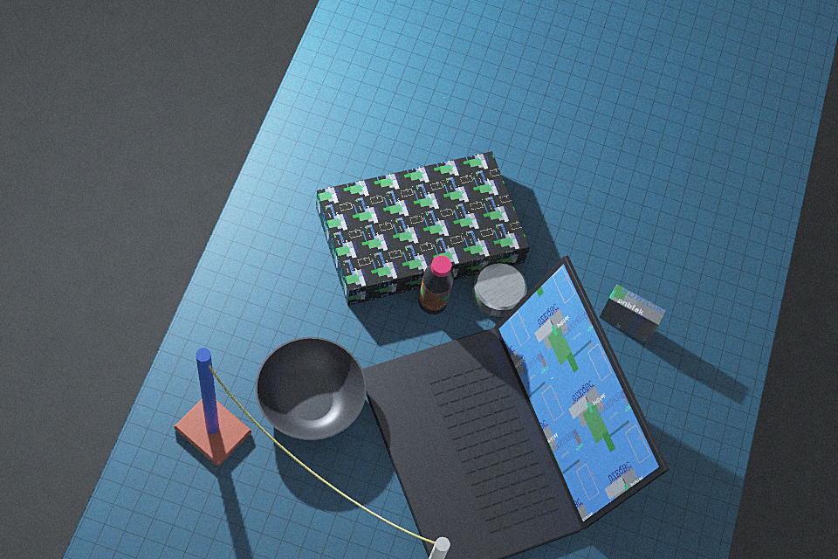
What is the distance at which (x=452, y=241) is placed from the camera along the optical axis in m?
2.067

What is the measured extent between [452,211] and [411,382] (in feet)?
0.950

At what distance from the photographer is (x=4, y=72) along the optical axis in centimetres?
314.8

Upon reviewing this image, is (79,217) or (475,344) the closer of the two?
(475,344)

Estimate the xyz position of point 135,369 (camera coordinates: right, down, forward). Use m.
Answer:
(-0.618, 0.195, 2.838)

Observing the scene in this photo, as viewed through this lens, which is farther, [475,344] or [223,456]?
[475,344]

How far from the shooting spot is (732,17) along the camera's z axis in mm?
2401

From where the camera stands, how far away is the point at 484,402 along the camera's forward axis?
6.544 feet

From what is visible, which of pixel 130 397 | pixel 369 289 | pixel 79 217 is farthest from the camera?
pixel 79 217

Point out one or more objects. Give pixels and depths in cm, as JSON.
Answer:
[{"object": "bottle", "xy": [436, 286], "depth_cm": 198.4}]

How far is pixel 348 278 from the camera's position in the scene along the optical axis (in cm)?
202.0

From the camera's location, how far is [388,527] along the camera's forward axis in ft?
6.252

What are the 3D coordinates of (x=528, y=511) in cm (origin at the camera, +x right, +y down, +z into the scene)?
(16.2, 34.3, 192.3)

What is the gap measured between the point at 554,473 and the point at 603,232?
0.438m

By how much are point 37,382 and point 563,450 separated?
1.351 metres

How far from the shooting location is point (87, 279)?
2.924 metres

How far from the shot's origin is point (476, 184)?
6.952 ft

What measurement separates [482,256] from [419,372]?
8.37 inches
